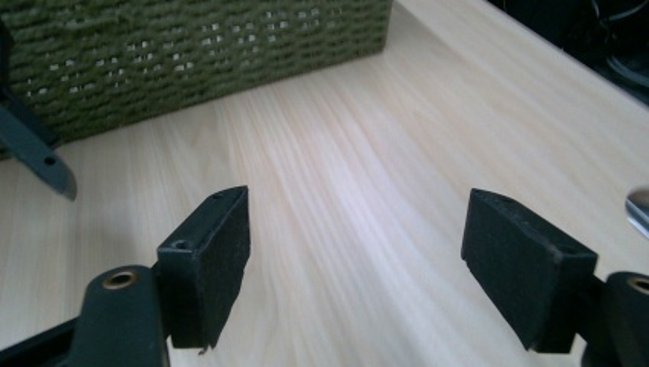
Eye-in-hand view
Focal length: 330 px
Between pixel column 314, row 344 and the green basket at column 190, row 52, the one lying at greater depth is the green basket at column 190, row 52.
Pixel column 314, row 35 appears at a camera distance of 29 cm.
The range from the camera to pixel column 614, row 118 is 27 cm.
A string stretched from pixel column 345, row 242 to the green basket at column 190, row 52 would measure 19 cm.
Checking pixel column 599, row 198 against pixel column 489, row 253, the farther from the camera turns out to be pixel column 599, row 198.
